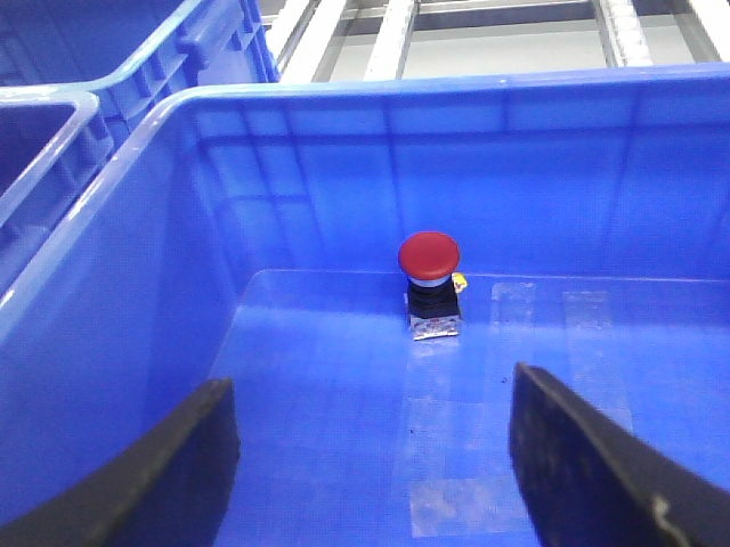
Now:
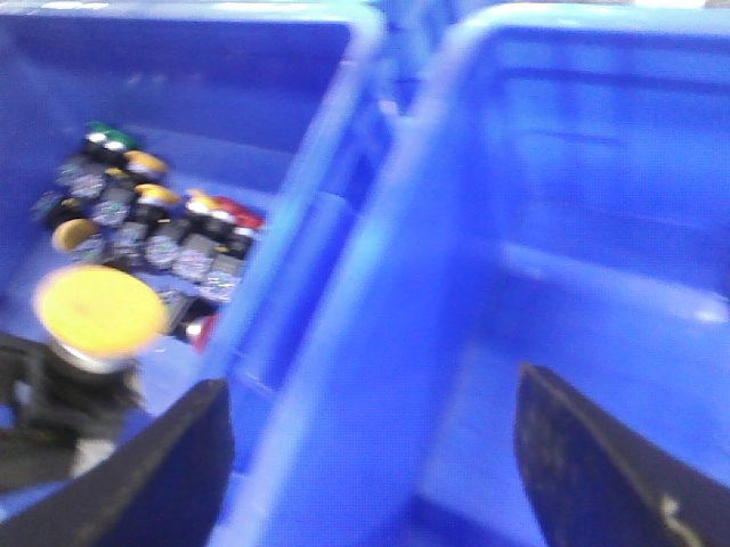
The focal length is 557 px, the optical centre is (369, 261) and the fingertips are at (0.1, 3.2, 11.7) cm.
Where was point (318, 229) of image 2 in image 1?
[18, 254]
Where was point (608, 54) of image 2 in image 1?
[278, 117]
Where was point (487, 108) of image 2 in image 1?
[196, 173]
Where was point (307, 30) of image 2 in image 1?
[36, 110]
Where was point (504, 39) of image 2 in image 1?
[201, 109]
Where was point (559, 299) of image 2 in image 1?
[276, 341]
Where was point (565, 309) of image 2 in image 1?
[281, 348]
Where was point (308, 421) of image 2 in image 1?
out of view
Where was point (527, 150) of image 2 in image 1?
[241, 218]
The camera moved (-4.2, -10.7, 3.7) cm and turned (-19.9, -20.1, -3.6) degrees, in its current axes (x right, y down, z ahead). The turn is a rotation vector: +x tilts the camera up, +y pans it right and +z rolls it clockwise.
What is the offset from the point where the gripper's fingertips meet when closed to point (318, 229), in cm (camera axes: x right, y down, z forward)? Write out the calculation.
In image 1: (18, 254)
Lens distortion: small
Without the rotation = (18, 254) rotated by (19.9, 20.1, 3.6) degrees = (243, 50)
Shift in y = 50 - 229 = -179 px
Pixels from centre = 50 - 261 = -211 px
Depth = (focal length * move down - pixels from centre * move ahead) / shift = (557 * (-10.7) - (-211) * 3.7) / (-179) = (-5959.9 - (-780.7)) / (-179) = -5179.2 / (-179) = 28.9 cm
Right of the camera = (x - centre x) * depth / focal length = (318 - 369) * 28.9 / 557 = -2.6 cm
Down from the camera = (y - centre y) * depth / focal length = (229 - 261) * 28.9 / 557 = -1.7 cm
Offset = (right, down, depth) - fingertips = (-2.6, -1.7, 28.9) - (0.1, 3.2, 11.7) = (-2.7, -4.9, 17.2) cm
Between the fingers? no
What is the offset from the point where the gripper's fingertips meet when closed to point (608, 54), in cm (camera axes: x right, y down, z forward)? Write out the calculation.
In image 1: (278, 117)
Lens distortion: small
Without the rotation = (278, 117) rotated by (19.9, 20.1, 3.6) degrees = (497, -124)
Shift in y = -124 - 54 = -178 px
Pixels from centre = -124 - 261 = -385 px
Depth = (focal length * move down - pixels from centre * move ahead) / shift = (557 * (-10.7) - (-385) * 3.7) / (-178) = (-5959.9 - (-1424.5)) / (-178) = -4535.4 / (-178) = 25.5 cm
Right of the camera ≈ 10.8 cm
Down from the camera ≈ -9.4 cm
Offset = (right, down, depth) - fingertips = (10.8, -9.4, 25.5) - (0.1, 3.2, 11.7) = (10.7, -12.6, 13.8) cm
Between the fingers? no
